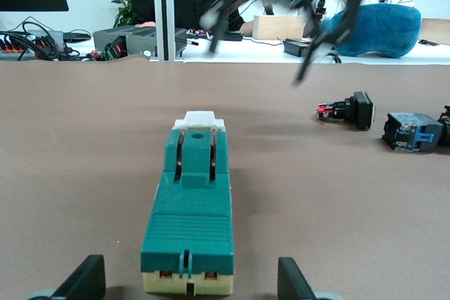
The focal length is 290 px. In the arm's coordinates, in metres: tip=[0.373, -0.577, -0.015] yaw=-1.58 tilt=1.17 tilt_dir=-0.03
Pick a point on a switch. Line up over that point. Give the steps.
Switch: at (189, 212)
Where the gripper would land: (191, 273)
Error right in the picture ≈ -0.002 m
Error up in the picture ≈ 0.009 m
Picture right, in the arm's axes = (cos(yaw), sin(yaw)) = (cos(-1.58), sin(-1.58)) = (-0.009, -1.000)
Picture up, in the arm's axes = (-sin(yaw), cos(yaw)) = (1.000, -0.009)
Move = error right × picture right + error up × picture up = -0.002 × (-0.009, -1.000) + 0.009 × (1.000, -0.009) = (0.009, 0.002) m
Target = tip + move = (0.373, -0.577) + (0.009, 0.002) = (0.382, -0.575) m
Length of the move = √(0.009² + 0.002²) = 0.009 m
Lined up to begin with (within 0.02 m)? 0.009 < 0.02, so yes
